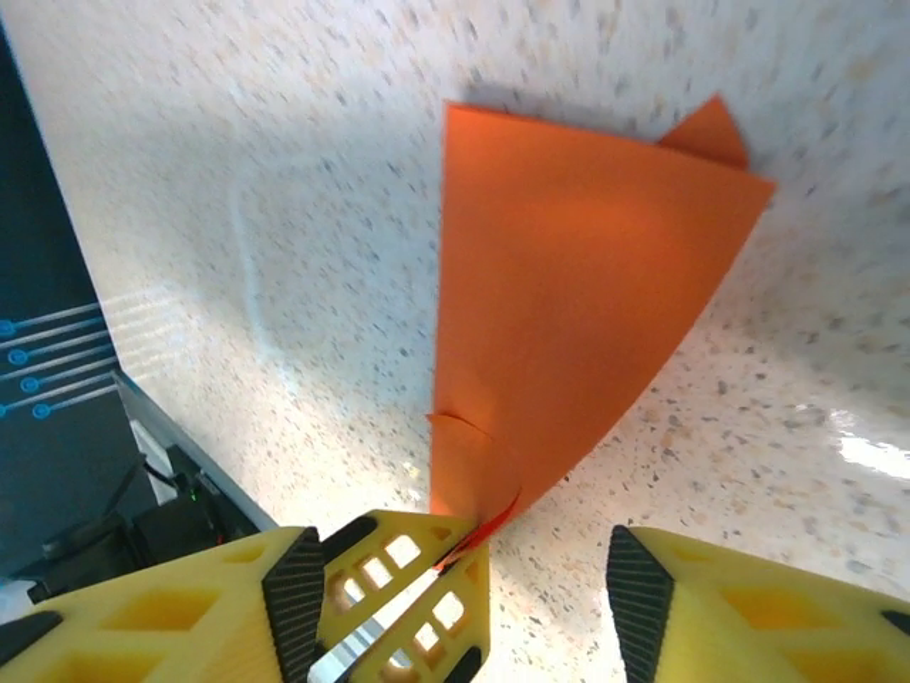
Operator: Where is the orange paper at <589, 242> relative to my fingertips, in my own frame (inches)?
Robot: right 1.2; up 1.4; forward 2.4
